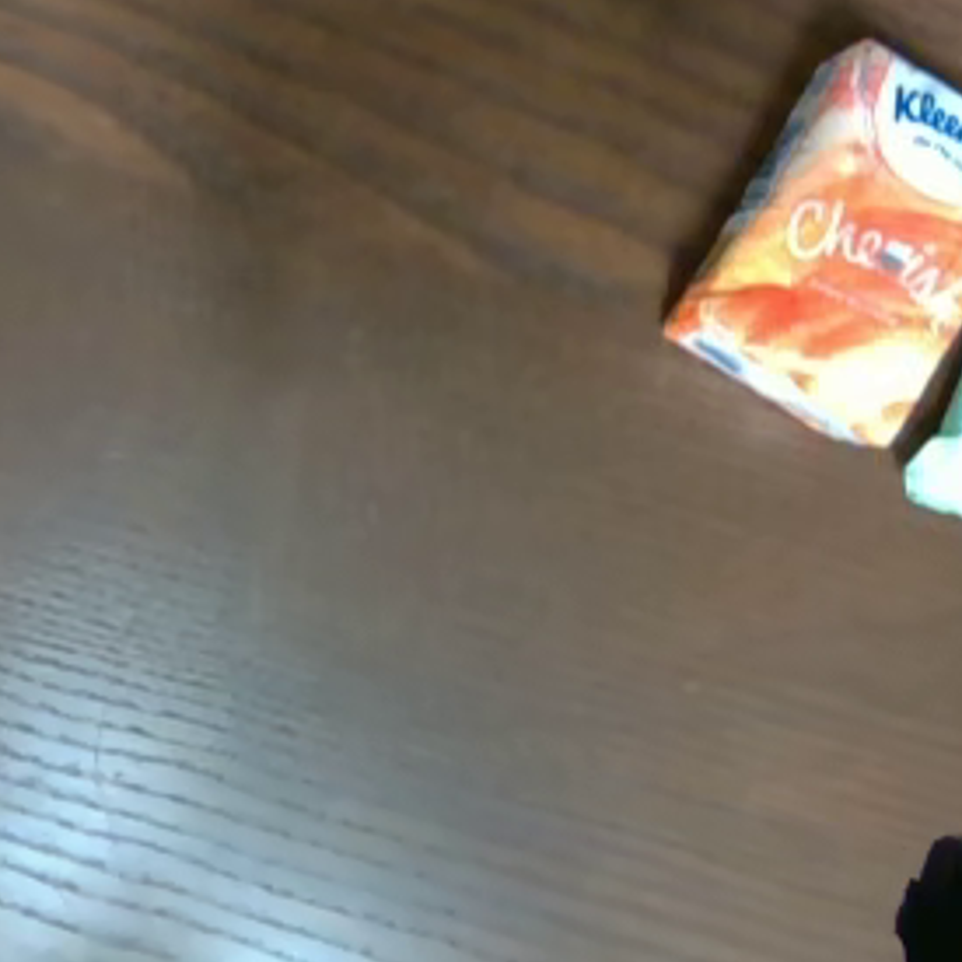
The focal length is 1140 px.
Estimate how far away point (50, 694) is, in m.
0.268
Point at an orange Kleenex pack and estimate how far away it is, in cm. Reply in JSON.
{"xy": [897, 187], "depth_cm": 24.0}
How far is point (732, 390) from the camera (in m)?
0.274
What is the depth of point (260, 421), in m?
0.266
